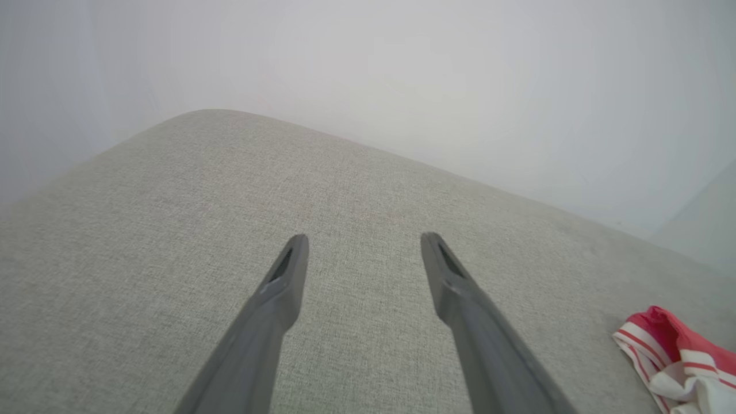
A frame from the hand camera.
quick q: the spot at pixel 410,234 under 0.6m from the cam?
Yes.

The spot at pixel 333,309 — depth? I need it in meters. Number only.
0.197

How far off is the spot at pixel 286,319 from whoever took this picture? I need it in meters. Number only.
0.082

